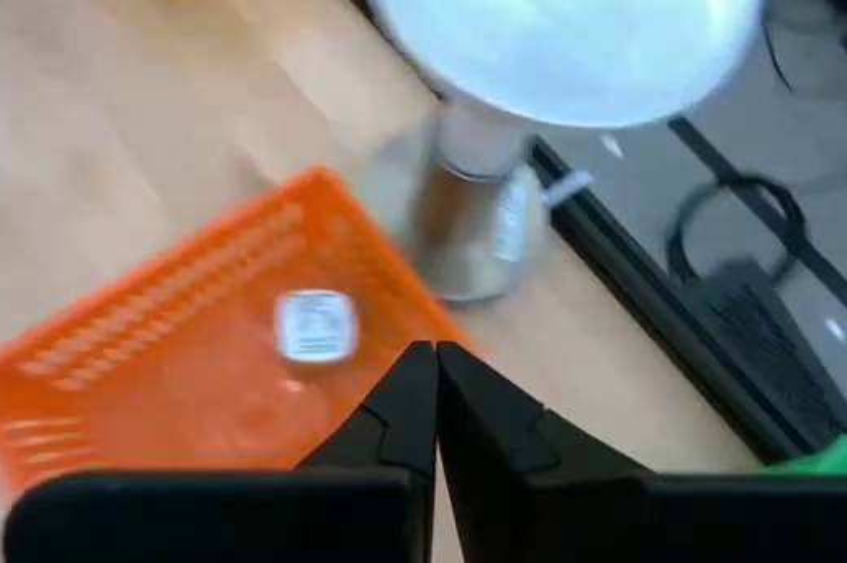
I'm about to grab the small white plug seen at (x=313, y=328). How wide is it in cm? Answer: 3.3
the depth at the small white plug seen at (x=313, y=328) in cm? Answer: 21.2
